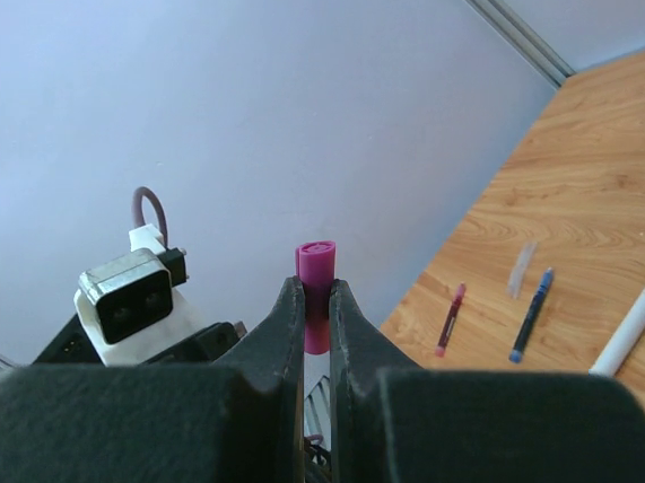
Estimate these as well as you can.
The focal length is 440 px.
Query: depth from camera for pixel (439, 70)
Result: 79.5 centimeters
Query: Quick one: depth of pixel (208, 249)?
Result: 76.2 centimeters
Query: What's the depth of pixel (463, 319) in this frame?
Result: 58.3 centimeters
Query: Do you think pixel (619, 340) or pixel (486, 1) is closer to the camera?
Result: Pixel (619, 340)
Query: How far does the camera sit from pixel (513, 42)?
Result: 80.7 centimeters
